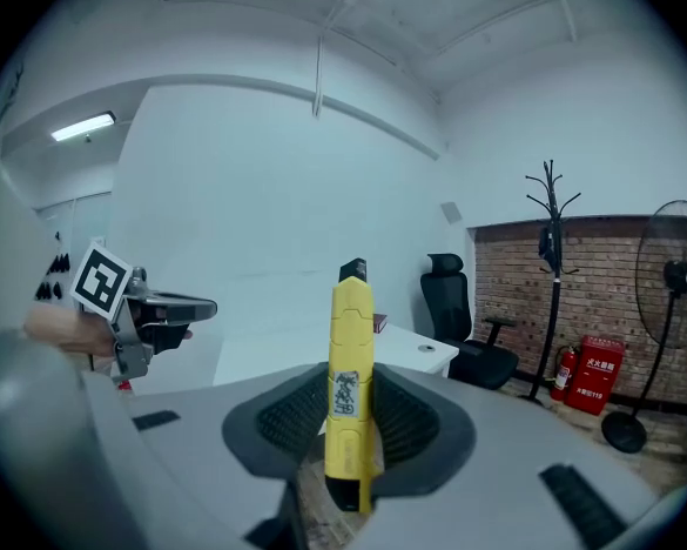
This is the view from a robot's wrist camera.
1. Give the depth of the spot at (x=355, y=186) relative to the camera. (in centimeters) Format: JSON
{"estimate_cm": 106.5}
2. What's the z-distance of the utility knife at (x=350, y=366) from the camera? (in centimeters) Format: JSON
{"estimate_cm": 10.0}
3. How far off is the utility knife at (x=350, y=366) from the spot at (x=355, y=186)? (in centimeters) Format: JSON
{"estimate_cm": 115.1}
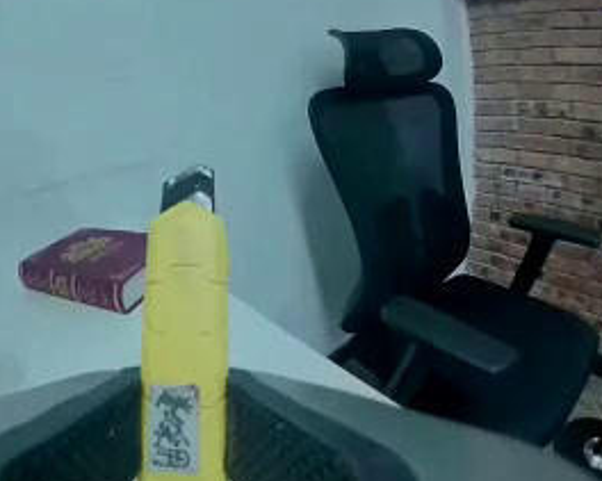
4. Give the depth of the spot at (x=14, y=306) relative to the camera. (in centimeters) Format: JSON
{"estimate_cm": 39.9}
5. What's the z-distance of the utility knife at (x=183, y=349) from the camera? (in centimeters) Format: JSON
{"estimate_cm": 10.1}
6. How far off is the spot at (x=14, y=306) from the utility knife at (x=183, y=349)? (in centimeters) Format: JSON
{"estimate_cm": 49.4}
